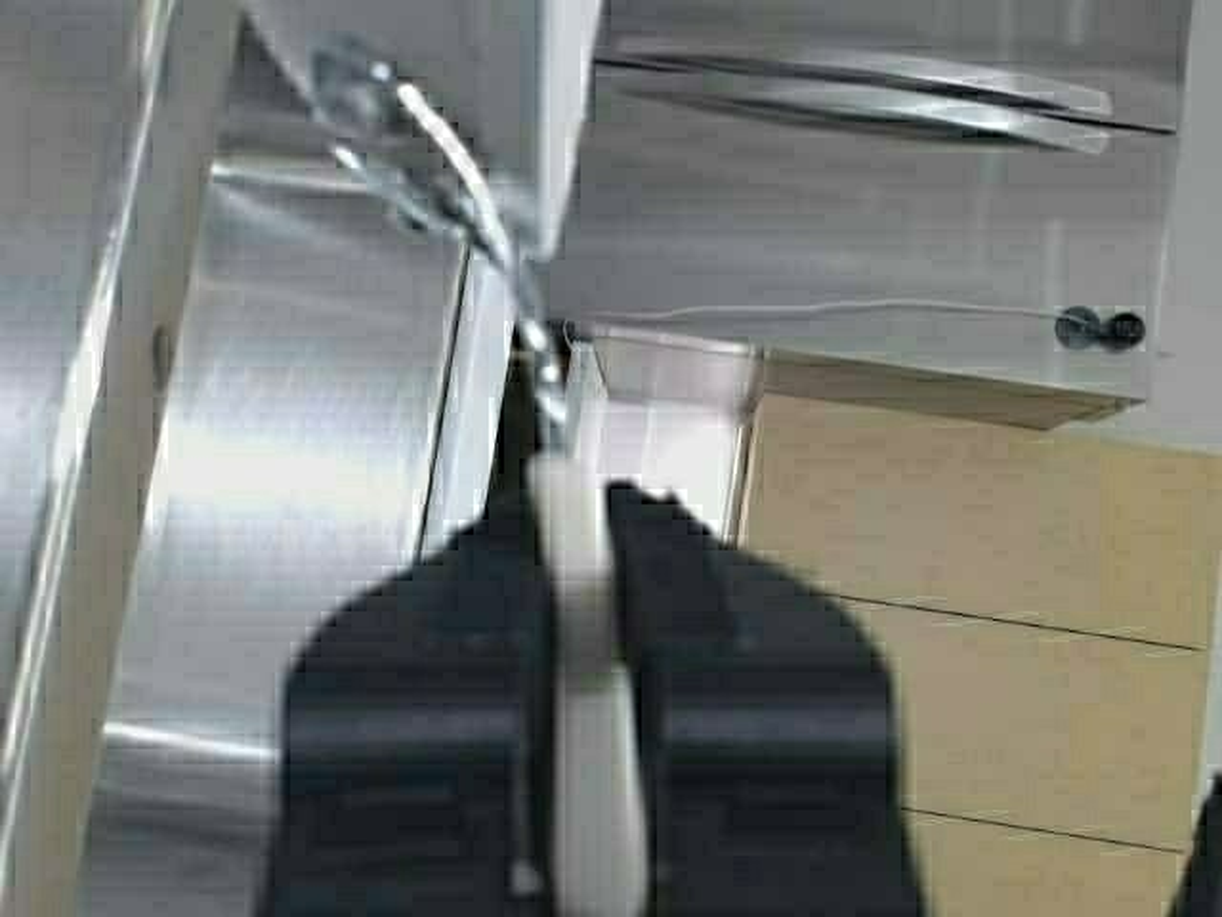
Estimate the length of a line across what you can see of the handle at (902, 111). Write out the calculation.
True size ~ 73.1 cm
Endpoints: (617, 82), (1107, 132)
Size in pixels = sqrt((1107 - 617)**2 + (132 - 82)**2) = 493 px
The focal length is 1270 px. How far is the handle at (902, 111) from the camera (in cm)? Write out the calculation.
Distance from the camera = focal length * true size / size in pixels = 1270 * 73.1 / 493 = 188.3 cm
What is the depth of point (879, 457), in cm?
223.2
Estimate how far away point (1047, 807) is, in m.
2.204
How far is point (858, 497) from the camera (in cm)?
223.3
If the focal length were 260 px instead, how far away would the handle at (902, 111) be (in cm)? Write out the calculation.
Distance from the camera = focal length * true size / size in pixels = 260 * 73.1 / 493 = 38.6 cm
